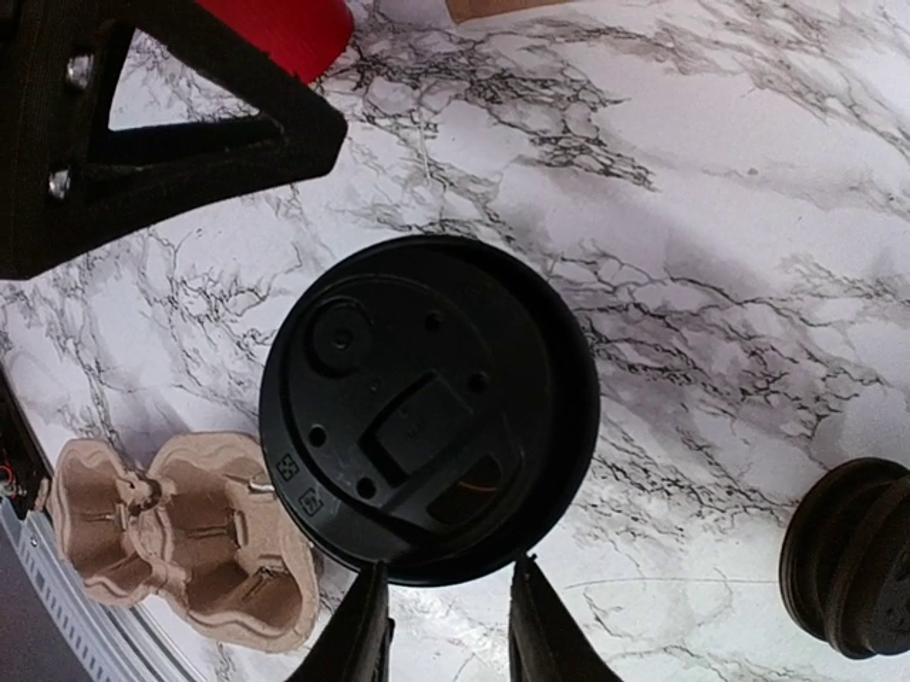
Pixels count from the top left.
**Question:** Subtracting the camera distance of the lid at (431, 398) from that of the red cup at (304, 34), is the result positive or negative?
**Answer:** positive

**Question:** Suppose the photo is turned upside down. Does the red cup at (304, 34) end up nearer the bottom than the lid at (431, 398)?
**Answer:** yes

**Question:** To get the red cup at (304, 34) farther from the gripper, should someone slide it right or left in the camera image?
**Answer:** left

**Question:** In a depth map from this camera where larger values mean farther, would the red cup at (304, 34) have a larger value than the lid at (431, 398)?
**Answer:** yes

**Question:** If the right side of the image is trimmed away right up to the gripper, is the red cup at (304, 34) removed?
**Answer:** no

